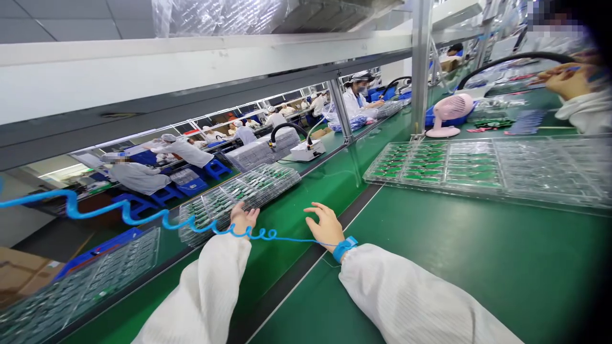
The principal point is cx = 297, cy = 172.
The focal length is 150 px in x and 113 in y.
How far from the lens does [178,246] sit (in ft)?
1.815

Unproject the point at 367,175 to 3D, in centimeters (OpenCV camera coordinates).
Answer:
(24.4, 1.5, 52.5)

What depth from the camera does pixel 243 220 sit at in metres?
0.385

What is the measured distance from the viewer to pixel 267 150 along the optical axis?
2119 mm

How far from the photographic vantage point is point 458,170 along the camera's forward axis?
42.7 centimetres

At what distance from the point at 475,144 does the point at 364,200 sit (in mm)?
475

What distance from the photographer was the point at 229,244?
0.305 metres

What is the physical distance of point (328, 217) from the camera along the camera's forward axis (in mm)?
362

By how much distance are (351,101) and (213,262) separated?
7.232 ft

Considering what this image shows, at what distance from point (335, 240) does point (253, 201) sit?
0.369 metres

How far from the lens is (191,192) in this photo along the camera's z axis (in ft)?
10.881

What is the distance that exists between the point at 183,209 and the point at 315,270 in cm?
68.5

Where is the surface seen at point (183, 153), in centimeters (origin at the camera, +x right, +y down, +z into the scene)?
(-254.6, -55.6, 336.2)

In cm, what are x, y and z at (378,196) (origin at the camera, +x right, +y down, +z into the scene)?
(24.9, 10.1, 45.9)

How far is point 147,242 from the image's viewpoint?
65.3 centimetres

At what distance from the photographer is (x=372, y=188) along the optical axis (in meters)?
0.507
